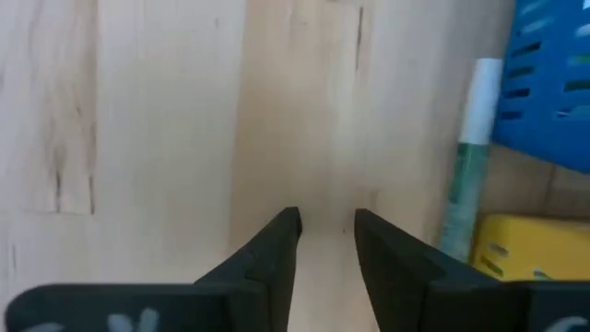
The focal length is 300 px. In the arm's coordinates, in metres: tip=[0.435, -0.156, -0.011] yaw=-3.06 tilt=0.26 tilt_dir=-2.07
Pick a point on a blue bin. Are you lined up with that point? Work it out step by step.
Blue bin: at (548, 83)
Going straight down, the gripper lands at: (325, 218)
Error right in the picture ≈ 0.064 m
Error up in the picture ≈ 0.047 m
Picture right, in the arm's axes = (cos(yaw), sin(yaw)) = (cos(-3.06), sin(-3.06)) = (-0.997, -0.082)
Picture up, in the arm's axes = (-sin(yaw), cos(yaw)) = (0.082, -0.997)
Move = error right × picture right + error up × picture up = 0.064 × (-0.997, -0.082) + 0.047 × (0.082, -0.997) = (-0.060, -0.052) m
New position = tip + move = (0.435, -0.156) + (-0.060, -0.052) = (0.375, -0.208) m
Length of the move = √((-0.060)² + (-0.052)²) = 0.079 m
Lined up (within 0.02 m)? 0.079 ≥ 0.02, so no
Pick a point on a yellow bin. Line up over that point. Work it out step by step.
Yellow bin: at (515, 249)
Going straight down, the gripper lands at: (325, 218)
Error right in the picture ≈ 0.059 m
Error up in the picture ≈ -0.007 m
Picture right, in the arm's axes = (cos(yaw), sin(yaw)) = (cos(-3.06), sin(-3.06)) = (-0.997, -0.082)
Picture up, in the arm's axes = (-sin(yaw), cos(yaw)) = (0.082, -0.997)
Move = error right × picture right + error up × picture up = 0.059 × (-0.997, -0.082) + (-0.007) × (0.082, -0.997) = (-0.059, 0.002) m
New position = tip + move = (0.435, -0.156) + (-0.059, 0.002) = (0.376, -0.154) m
Length of the move = √((-0.059)² + 0.002²) = 0.059 m
Lined up already (within 0.02 m)? 0.059 ≥ 0.02, so no
